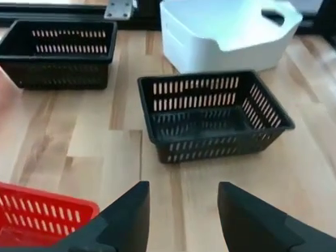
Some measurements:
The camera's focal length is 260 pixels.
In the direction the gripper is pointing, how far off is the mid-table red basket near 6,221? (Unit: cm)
10.5 cm
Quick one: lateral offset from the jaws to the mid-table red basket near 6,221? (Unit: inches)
left 6.1 in
